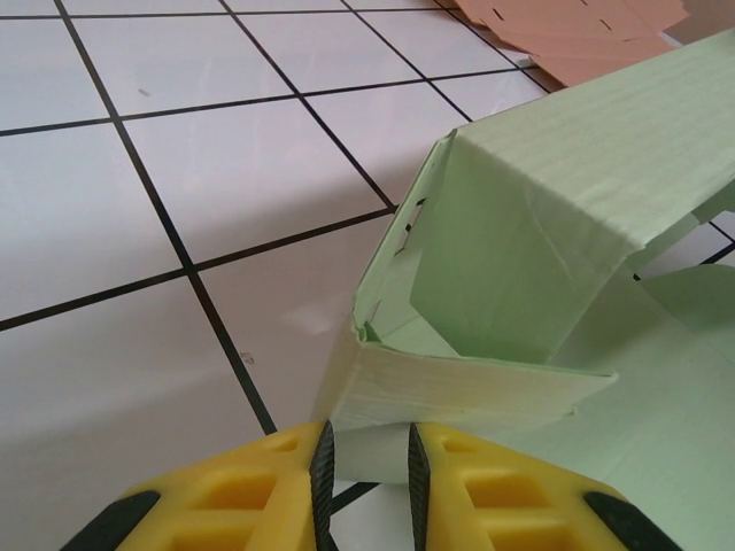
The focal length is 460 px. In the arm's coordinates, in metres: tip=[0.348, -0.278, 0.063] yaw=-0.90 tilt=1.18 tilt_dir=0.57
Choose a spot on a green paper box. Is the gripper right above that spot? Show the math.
Green paper box: pixel (532, 344)
Spot straight below the gripper: (372, 443)
Error right in the image ~ 0.022 m
Error up in the image ~ 0.009 m
Image right, in the arm's axes = (cos(yaw), sin(yaw)) = (cos(-0.90), sin(-0.90)) = (0.622, -0.783)
Image up, in the arm's axes = (-sin(yaw), cos(yaw)) = (0.783, 0.622)
Move = error right * image right + error up * image up = 0.022 * (0.622, -0.783) + 0.009 * (0.783, 0.622) = (0.021, -0.012) m
New position = tip + move = (0.348, -0.278) + (0.021, -0.012) = (0.369, -0.290) m
Distance to move = sqrt(0.021**2 + (-0.012)**2) = 0.024 m
Lined up (within 0.02 m)? 0.024 >= 0.02, so no
